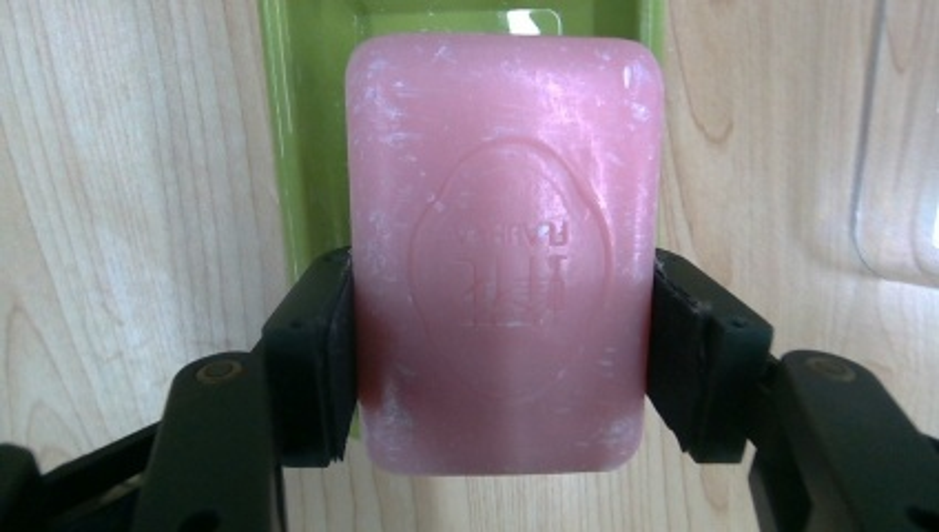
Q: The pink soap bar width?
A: 4.4 cm
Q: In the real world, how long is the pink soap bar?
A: 6.4 cm
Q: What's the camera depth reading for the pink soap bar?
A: 6.4 cm
